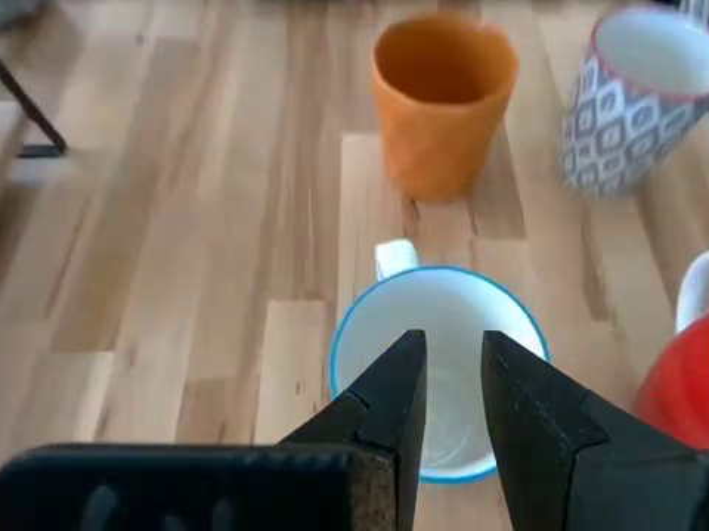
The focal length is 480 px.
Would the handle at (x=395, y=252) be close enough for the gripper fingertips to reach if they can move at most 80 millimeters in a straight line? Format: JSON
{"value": false}
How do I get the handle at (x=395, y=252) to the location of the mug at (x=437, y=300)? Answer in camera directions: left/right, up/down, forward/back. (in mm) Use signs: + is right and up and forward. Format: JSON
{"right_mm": 19, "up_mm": -21, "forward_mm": -15}
